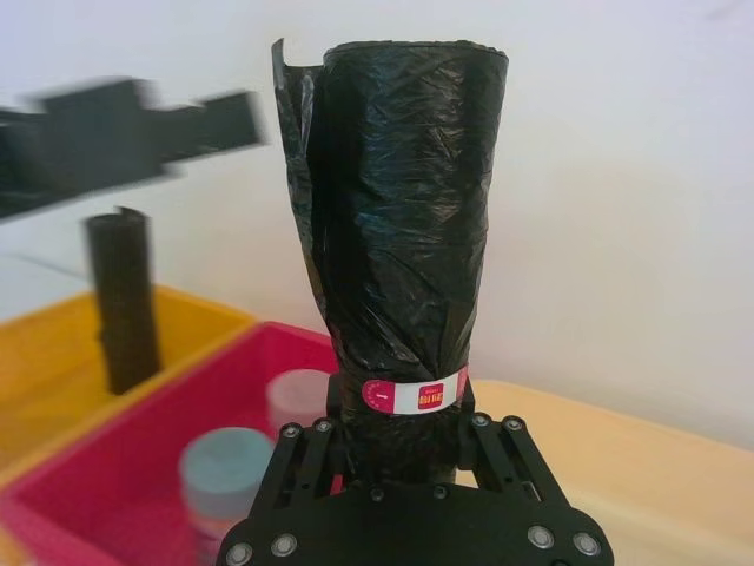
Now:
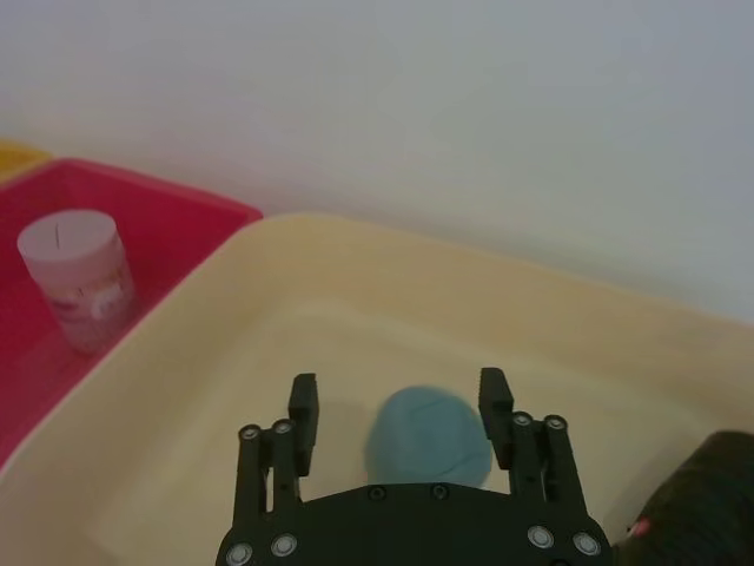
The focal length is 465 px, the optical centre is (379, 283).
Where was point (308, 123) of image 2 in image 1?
[492, 284]
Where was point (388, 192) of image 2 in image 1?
[558, 344]
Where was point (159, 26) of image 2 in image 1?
hidden
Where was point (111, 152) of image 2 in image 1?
[303, 299]
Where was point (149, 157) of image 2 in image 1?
hidden
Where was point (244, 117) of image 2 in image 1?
hidden
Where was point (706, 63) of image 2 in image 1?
out of view
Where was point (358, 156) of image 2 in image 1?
[535, 312]
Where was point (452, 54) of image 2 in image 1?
[635, 238]
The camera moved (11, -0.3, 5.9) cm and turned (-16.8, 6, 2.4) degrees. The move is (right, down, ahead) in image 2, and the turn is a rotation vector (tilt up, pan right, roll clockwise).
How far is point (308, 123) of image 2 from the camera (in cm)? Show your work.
Same point in image 1: (492, 284)
Lens distortion: small
With the camera's turn undone = (492, 284) rotated by (16.8, -6, -2.4) degrees = (442, 141)
Parallax in x = 442 − 308 = 134 px
Pixels from centre = 442 − 379 = 63 px
Depth = (focal length × move right − pixels from centre × move ahead) ÷ parallax = (465 × 11 − 63 × 5.9) ÷ 134 = (5115 − 371.7) ÷ 134 = 4743.3 ÷ 134 = 35.4 cm
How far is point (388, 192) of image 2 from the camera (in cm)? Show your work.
Same point in image 1: (558, 344)
Lens distortion: small
With the camera's turn undone = (558, 344) rotated by (16.8, -6, -2.4) degrees = (504, 200)
Parallax in x = 504 − 388 = 116 px
Pixels from centre = 504 − 379 = 125 px
Depth = (focal length × move right − pixels from centre × move ahead) ÷ parallax = (465 × 11 − 125 × 5.9) ÷ 116 = (5115 − 737.5) ÷ 116 = 4377.5 ÷ 116 = 37.7 cm
